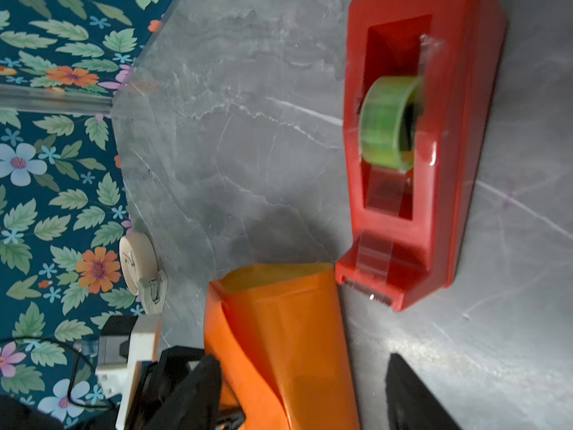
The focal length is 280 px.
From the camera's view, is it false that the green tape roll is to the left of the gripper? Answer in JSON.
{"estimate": "yes"}

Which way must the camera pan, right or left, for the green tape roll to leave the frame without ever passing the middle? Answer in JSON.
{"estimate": "left"}

